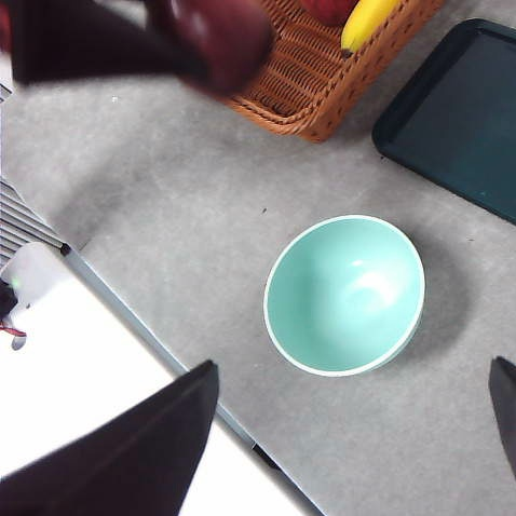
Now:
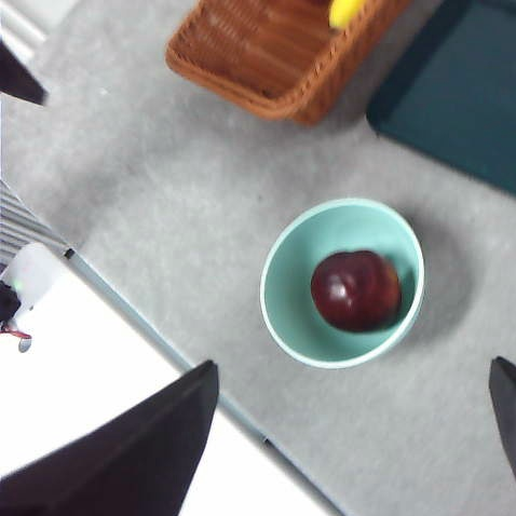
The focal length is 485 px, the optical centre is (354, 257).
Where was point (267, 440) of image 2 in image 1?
[256, 448]
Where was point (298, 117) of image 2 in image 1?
[306, 134]
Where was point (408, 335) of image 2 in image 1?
[405, 348]
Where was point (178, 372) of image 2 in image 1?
[172, 377]
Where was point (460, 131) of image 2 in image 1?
[461, 156]
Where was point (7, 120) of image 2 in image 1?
[15, 121]
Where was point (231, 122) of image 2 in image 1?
[240, 135]
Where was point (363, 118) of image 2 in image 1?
[368, 138]
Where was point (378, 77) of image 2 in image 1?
[384, 100]
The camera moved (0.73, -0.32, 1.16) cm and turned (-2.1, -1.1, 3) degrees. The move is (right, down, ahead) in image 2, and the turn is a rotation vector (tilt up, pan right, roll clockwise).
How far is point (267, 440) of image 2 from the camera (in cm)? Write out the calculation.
Same point in image 1: (256, 448)
Lens distortion: small
With the camera's turn undone = (256, 448) rotated by (2.1, 1.1, -3) degrees = (276, 432)
Disparity in x = 276 - 267 = 9 px, too small to triangulate
Depth by eye ~ 37.1 cm
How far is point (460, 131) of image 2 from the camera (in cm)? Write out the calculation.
Same point in image 1: (461, 156)
Lens distortion: small
With the camera's turn undone = (461, 156) rotated by (2.1, 1.1, -3) degrees = (466, 131)
Disparity in x = 466 - 460 = 6 px, too small to triangulate
Depth by eye ~ 39.5 cm
